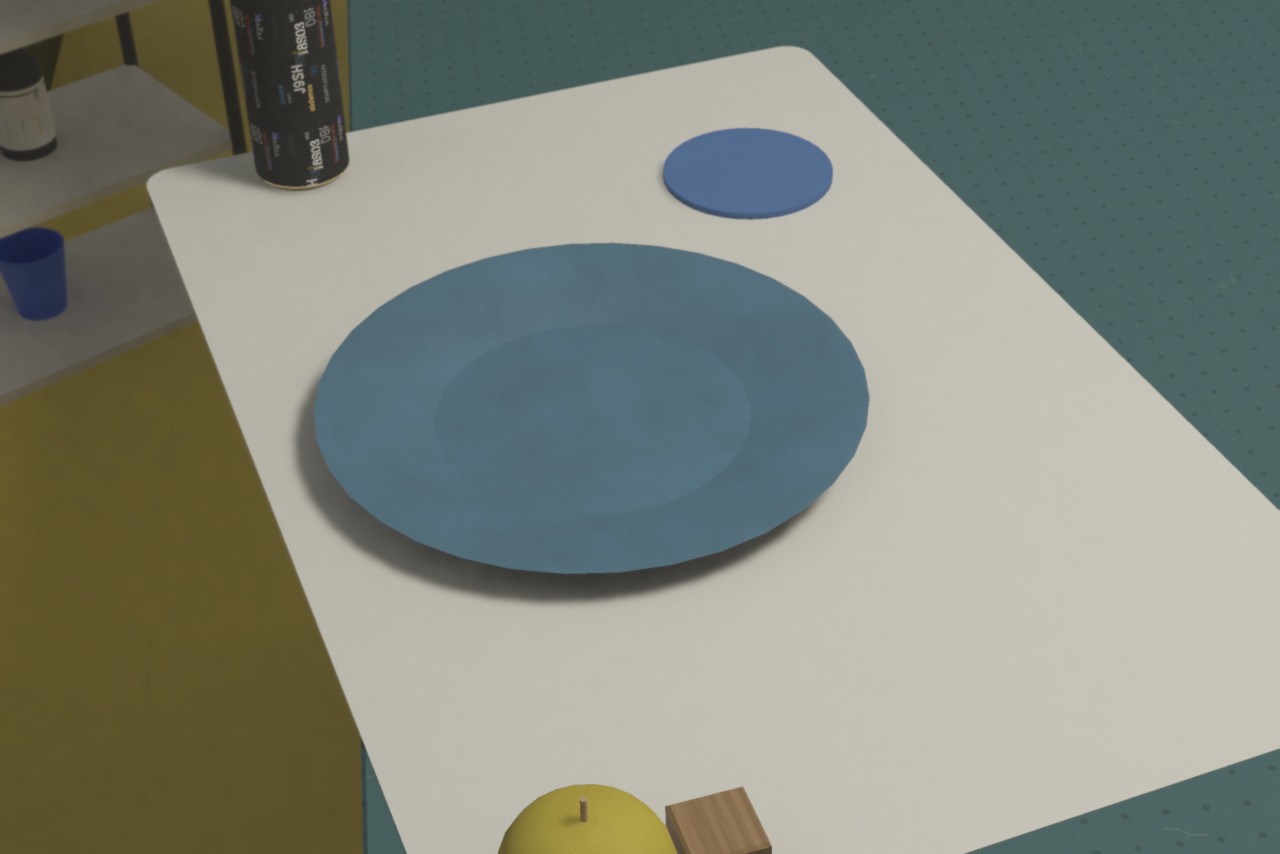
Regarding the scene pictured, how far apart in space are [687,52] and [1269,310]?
41.2 cm

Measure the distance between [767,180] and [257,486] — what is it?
4.119 ft

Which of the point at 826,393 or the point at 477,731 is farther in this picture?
the point at 826,393

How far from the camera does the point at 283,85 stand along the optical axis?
1.079 metres

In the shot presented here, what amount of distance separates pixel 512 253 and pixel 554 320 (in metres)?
0.051

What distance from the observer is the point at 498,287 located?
101.7 cm

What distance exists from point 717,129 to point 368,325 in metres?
0.286

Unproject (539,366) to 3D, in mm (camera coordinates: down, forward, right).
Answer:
(-30, 977, -49)

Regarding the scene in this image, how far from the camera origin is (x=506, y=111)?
46.95 inches

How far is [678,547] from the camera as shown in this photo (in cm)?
85.0

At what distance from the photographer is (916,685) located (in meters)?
0.805

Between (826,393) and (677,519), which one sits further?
(826,393)

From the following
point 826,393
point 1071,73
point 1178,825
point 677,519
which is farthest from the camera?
point 1071,73

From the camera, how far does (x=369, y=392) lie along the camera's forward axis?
94.8 centimetres

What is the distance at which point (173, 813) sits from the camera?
73.42 inches

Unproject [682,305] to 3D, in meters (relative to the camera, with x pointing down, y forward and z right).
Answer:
(-0.061, 1.007, 0.021)

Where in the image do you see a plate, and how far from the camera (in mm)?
(591, 408), 949 mm

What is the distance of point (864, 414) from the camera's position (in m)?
0.919
